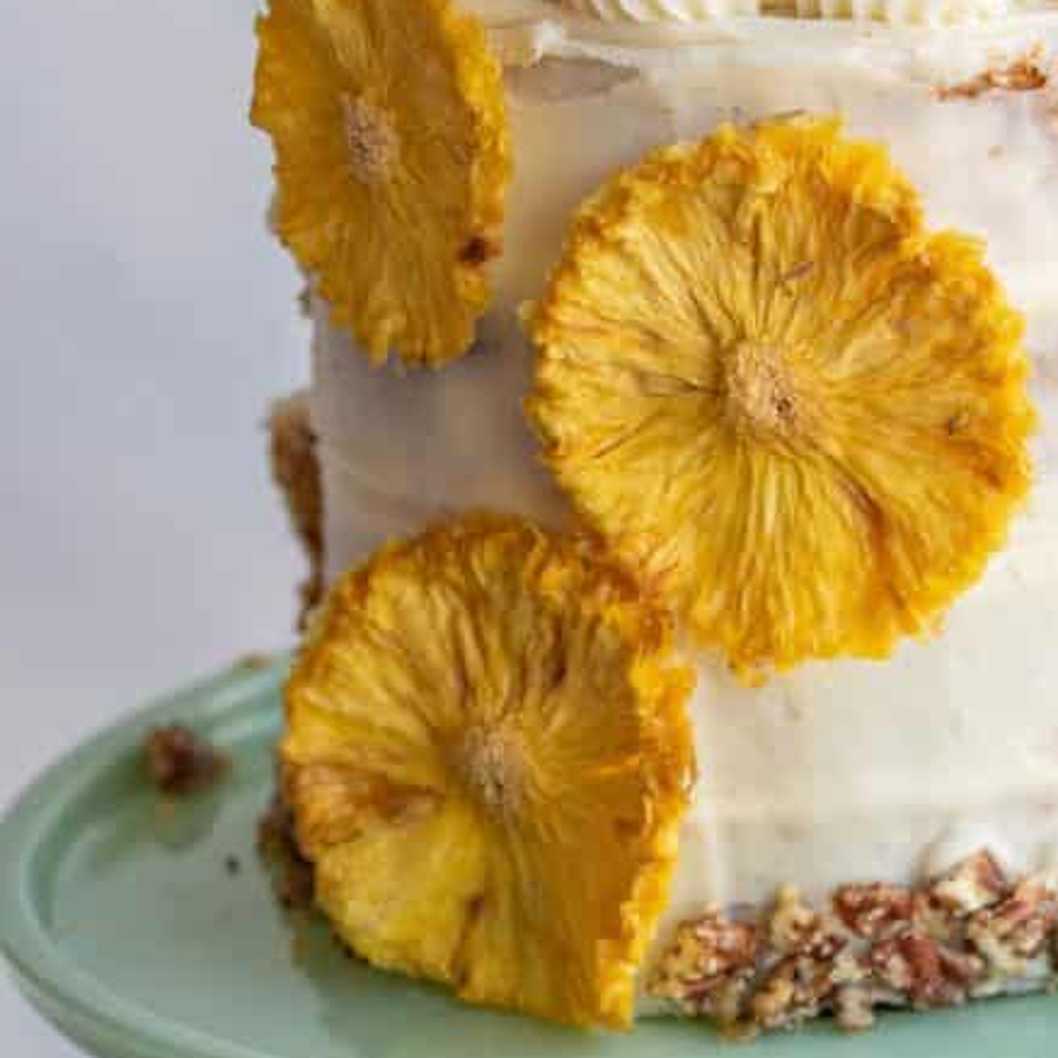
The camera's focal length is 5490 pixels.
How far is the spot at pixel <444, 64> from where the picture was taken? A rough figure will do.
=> 857 mm
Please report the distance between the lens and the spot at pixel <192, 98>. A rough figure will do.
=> 1180 mm
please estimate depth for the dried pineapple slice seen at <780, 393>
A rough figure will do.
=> 860 mm
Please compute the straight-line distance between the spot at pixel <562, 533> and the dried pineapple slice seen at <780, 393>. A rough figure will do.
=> 49 mm
